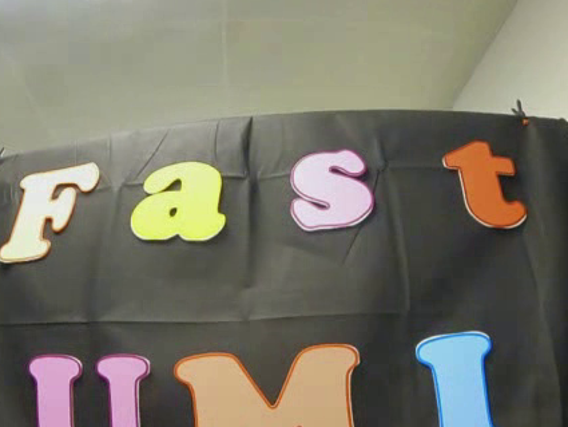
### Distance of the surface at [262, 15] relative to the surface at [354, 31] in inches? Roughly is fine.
Straight-line distance, the surface at [354, 31] to the surface at [262, 15]: 18 in.

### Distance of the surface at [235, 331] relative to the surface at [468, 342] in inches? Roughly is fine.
Straight-line distance, the surface at [468, 342] to the surface at [235, 331]: 18 in.

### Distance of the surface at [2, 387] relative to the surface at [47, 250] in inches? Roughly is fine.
Straight-line distance, the surface at [47, 250] to the surface at [2, 387]: 14 in.

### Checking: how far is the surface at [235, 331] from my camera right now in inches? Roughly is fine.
The distance from the camera to the surface at [235, 331] is 32 in.

